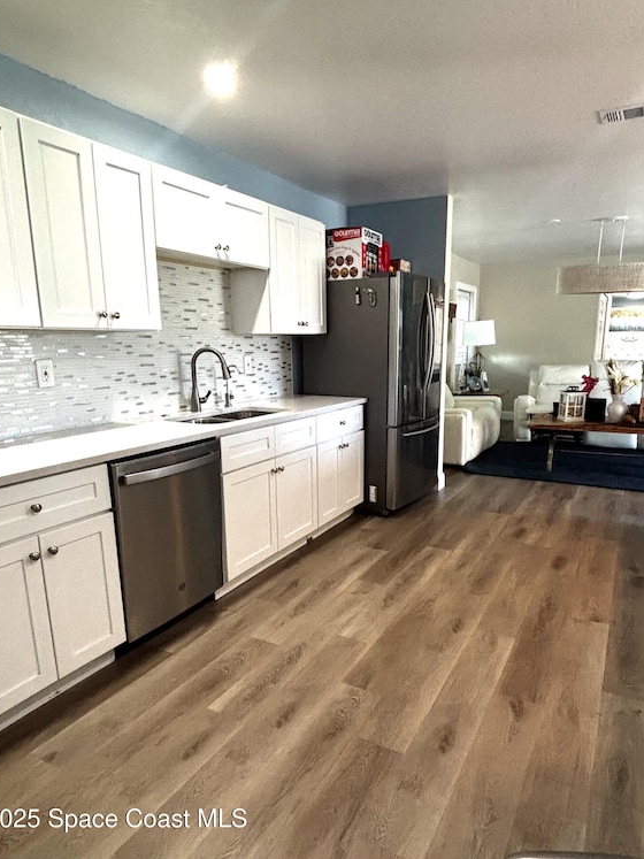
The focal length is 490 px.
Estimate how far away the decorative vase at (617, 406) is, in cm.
443.0
